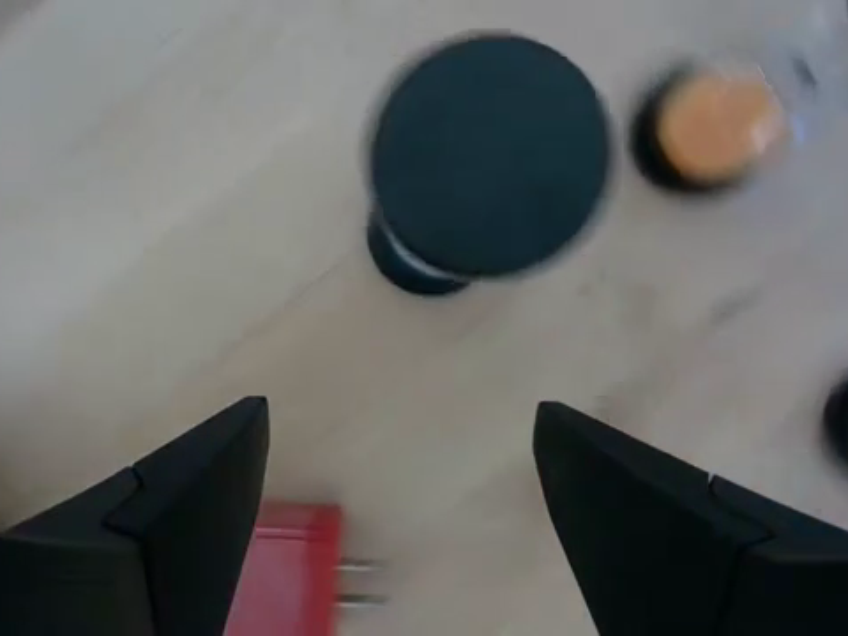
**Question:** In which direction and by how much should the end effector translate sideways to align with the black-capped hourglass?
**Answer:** right 1.6 cm

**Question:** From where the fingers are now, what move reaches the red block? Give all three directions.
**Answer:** left 2.6 cm / down 8.1 cm / forward 5.1 cm

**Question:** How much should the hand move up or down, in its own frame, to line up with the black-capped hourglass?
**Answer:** up 4.9 cm

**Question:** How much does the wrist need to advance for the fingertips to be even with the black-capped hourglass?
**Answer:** ~1.5 cm

